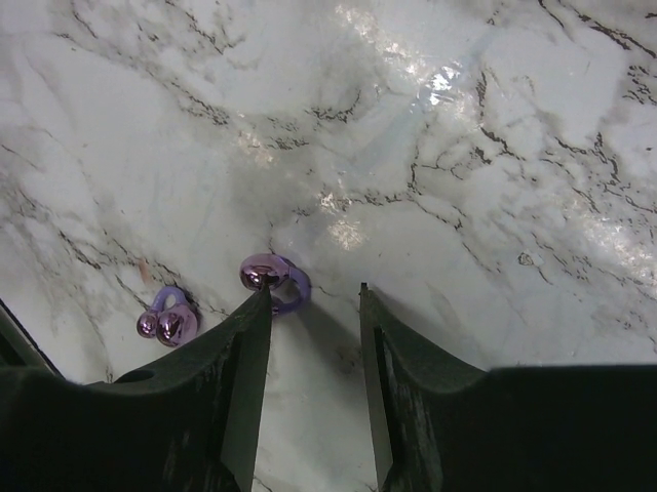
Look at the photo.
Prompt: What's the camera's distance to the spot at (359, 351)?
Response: 15.8 cm

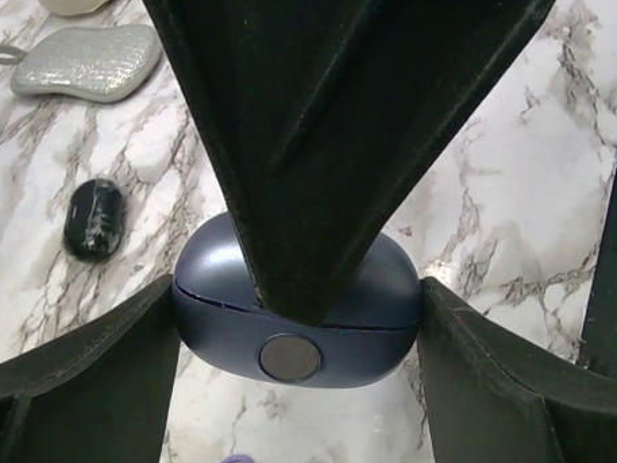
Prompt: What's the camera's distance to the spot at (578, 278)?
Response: 28.7 cm

